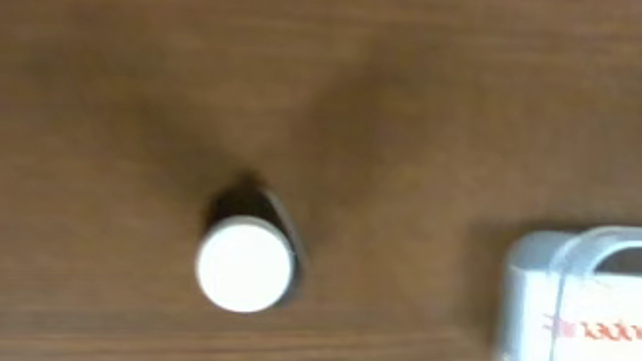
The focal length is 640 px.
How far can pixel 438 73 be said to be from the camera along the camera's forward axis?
0.321m

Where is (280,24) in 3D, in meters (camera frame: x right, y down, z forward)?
(-0.020, -0.075, 0.319)

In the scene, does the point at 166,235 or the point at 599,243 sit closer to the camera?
the point at 599,243

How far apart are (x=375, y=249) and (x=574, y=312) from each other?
0.367 feet

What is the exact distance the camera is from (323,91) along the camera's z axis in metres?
0.319

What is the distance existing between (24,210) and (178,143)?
8.3 cm

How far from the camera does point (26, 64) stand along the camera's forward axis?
0.315 metres

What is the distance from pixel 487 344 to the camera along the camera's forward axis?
0.322 m

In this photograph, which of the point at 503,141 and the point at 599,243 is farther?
the point at 503,141

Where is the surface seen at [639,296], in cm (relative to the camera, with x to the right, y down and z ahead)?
(14.4, 5.3, 28.6)

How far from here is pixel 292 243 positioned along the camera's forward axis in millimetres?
318

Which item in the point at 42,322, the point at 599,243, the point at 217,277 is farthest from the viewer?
the point at 42,322

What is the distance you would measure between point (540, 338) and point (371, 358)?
0.084 m

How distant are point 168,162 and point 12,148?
0.077 meters

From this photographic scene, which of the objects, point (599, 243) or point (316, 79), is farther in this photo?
point (316, 79)

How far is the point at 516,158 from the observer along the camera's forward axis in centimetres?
32.2

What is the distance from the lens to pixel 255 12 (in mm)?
318

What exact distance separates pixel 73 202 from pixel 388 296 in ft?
0.537

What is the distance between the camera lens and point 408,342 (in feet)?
1.051

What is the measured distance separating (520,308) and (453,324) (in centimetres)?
4.0

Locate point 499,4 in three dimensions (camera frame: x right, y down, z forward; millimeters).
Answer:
(87, -85, 322)

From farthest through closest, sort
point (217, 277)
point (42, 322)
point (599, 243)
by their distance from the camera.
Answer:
point (42, 322)
point (599, 243)
point (217, 277)

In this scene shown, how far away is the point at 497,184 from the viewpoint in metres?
0.322
